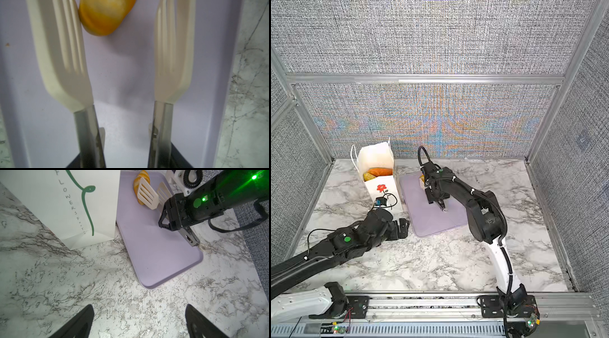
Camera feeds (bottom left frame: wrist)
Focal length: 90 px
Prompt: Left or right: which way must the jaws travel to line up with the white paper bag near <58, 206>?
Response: Left for the white paper bag near <58, 206>.

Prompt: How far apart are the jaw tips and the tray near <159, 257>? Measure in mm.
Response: Around 221 millimeters to the tray near <159, 257>.

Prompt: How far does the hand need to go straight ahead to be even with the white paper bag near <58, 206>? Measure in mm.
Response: That'd be 78 millimeters.

